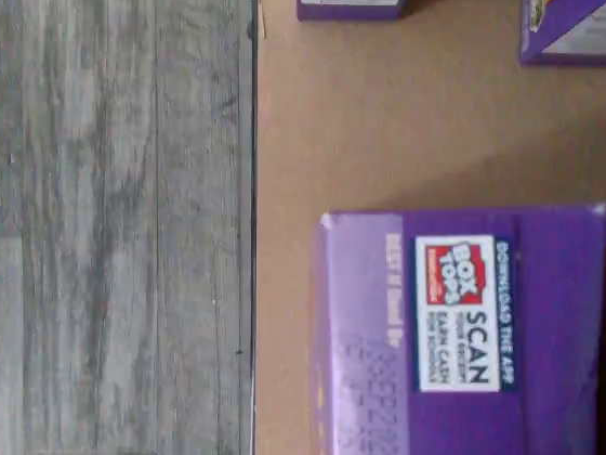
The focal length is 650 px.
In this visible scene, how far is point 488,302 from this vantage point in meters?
0.10

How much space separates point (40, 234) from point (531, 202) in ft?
0.88

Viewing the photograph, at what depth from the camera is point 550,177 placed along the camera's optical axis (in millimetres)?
309

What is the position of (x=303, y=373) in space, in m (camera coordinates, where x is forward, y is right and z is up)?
(0.307, 0.000, -0.069)

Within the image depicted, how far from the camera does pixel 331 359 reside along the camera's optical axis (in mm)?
107

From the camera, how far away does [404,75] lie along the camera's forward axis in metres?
0.31

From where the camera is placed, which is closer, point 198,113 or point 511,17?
point 511,17

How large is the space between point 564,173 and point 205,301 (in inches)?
8.03

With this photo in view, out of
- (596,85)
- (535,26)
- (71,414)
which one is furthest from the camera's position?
(71,414)

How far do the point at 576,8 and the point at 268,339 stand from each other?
7.44 inches

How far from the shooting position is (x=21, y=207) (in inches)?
14.81

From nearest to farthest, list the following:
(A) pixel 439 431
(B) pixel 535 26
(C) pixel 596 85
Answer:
(A) pixel 439 431 < (B) pixel 535 26 < (C) pixel 596 85

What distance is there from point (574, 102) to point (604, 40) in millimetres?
45

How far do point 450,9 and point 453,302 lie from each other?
239 millimetres

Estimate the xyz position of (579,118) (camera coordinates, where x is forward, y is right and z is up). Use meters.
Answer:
(0.309, 0.130, 0.051)

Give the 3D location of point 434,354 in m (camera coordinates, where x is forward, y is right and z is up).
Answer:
(0.103, 0.021, -0.020)

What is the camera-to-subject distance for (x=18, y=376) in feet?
1.23

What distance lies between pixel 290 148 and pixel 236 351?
0.434 feet

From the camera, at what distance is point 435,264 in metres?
0.10

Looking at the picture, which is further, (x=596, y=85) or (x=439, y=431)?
(x=596, y=85)

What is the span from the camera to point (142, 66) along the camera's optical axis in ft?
1.24

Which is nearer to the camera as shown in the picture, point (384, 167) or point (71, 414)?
point (384, 167)

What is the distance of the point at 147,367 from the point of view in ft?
1.23
